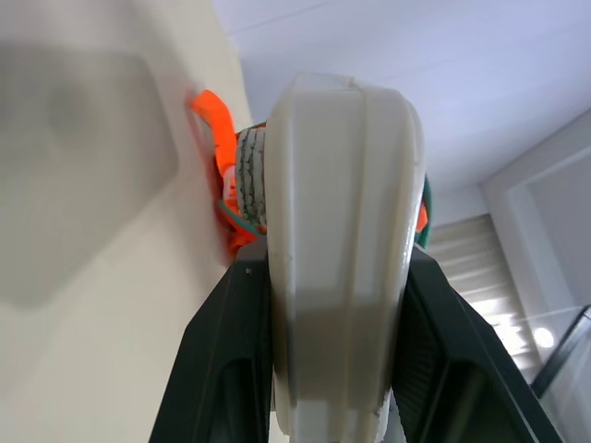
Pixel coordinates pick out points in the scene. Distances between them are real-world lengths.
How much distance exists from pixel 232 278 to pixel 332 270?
0.067 feet

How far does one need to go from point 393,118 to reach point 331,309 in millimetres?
36

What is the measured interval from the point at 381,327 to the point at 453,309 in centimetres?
1.3

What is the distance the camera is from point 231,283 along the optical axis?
0.230ft

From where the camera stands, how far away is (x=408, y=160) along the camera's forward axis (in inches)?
2.51

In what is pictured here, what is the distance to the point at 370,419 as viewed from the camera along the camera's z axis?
3.12 inches

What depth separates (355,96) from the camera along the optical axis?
0.065m

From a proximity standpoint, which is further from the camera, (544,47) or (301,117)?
(544,47)

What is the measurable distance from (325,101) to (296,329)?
43 mm

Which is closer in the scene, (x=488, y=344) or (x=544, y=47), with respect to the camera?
(x=488, y=344)

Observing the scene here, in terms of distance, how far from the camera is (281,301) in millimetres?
68

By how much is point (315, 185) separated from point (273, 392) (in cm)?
4.9

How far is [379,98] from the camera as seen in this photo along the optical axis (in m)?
0.065

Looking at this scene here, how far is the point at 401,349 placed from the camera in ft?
0.228

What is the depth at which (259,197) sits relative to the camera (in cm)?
7.0

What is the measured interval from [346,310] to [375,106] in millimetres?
37

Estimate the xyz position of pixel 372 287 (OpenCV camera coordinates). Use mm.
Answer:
(14, 12, 65)

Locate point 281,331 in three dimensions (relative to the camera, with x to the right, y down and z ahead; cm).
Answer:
(-0.3, 2.1, 7.0)

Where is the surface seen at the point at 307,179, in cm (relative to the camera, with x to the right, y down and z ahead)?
(0.2, -0.8, 6.4)

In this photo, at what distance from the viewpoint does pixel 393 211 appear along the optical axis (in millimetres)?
64

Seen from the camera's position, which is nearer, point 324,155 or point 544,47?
point 324,155
